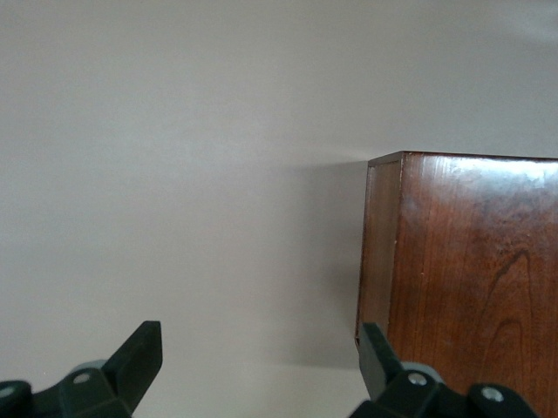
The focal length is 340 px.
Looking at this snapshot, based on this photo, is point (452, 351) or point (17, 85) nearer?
point (452, 351)

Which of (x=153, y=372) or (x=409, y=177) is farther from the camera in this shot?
(x=409, y=177)

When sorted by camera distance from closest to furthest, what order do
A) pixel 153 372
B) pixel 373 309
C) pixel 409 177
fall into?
pixel 153 372 → pixel 409 177 → pixel 373 309

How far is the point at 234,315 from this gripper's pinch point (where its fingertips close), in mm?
521

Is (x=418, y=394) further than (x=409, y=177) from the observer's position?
No

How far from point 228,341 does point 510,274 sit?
1.623ft

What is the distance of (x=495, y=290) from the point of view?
0.419m

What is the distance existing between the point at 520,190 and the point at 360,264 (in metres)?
0.298

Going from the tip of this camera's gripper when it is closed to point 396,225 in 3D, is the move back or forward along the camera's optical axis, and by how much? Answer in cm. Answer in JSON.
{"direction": "forward", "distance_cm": 25.6}

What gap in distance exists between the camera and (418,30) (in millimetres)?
596

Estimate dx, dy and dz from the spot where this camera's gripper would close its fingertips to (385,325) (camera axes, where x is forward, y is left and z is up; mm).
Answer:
(273, -146, -84)

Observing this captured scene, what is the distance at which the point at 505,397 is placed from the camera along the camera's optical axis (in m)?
0.096

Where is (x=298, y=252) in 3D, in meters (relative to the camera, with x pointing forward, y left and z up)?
(0.642, -0.032, -0.075)

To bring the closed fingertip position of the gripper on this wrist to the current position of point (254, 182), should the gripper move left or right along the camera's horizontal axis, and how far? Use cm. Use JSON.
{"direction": "left", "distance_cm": 4.1}

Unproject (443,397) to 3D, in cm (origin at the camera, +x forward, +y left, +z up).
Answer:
(10.5, -5.1, -5.8)

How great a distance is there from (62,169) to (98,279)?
22.6 cm

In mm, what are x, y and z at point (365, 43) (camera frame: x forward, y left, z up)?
(603, -151, 303)

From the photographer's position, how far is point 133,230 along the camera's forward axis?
0.655 metres

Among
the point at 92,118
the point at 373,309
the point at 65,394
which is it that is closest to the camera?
the point at 65,394

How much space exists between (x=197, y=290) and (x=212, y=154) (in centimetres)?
26.4

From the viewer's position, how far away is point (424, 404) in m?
0.098

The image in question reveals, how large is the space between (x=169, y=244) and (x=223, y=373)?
279 mm

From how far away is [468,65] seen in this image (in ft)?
1.957

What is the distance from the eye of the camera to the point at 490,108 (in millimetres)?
601

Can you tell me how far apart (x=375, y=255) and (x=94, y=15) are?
26.16 inches

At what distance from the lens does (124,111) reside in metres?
0.635

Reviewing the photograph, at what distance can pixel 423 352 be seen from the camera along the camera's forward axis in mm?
431
